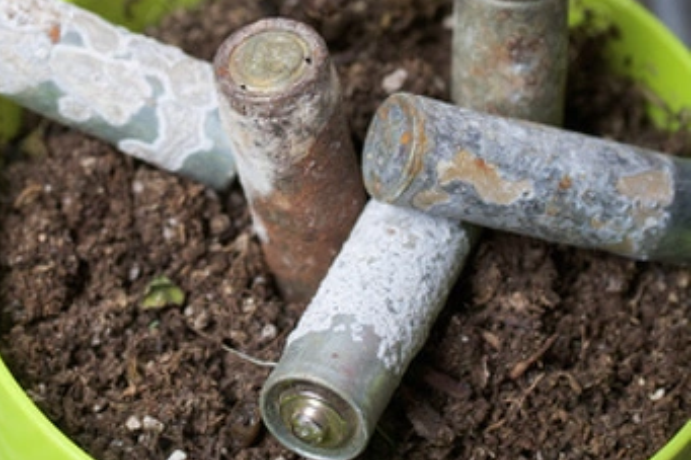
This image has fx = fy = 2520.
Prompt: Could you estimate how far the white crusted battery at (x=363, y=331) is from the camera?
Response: 307 mm

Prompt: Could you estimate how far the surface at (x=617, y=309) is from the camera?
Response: 334 mm

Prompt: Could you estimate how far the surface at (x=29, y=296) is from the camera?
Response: 336 mm

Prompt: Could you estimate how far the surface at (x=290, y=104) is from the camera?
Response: 307 mm

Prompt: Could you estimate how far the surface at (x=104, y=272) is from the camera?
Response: 340 mm

